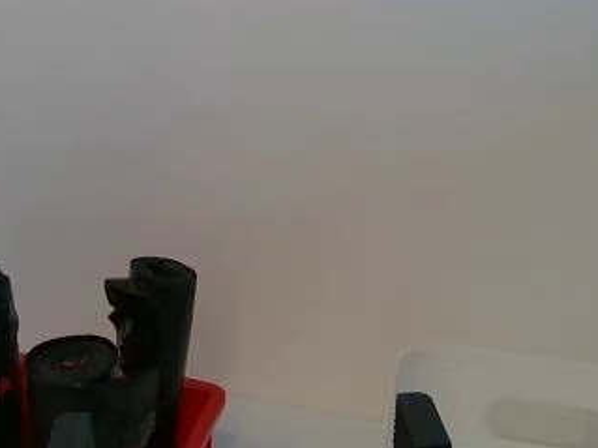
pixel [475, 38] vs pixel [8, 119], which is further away pixel [8, 119]
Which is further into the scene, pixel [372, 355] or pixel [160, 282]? pixel [372, 355]
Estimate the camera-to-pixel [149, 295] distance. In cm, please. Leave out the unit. 44.0
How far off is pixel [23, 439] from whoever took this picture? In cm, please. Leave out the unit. 47.2
